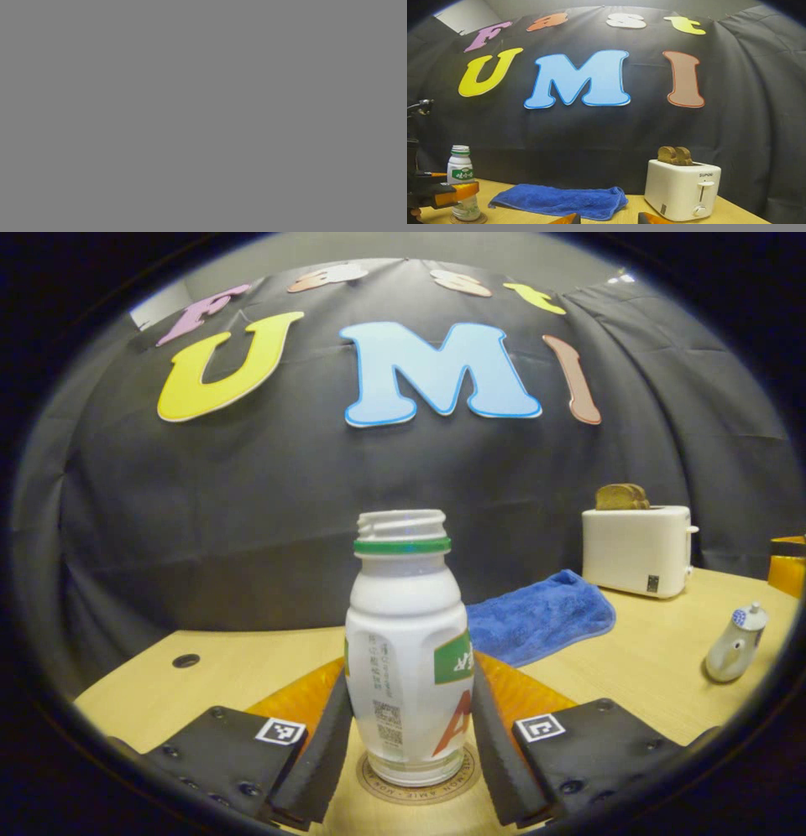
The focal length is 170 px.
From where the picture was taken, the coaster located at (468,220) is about 0.187 metres away.
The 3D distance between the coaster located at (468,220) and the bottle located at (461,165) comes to 0.151 metres.
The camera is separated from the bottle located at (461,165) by 0.225 metres.
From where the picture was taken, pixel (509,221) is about 0.253 metres away.
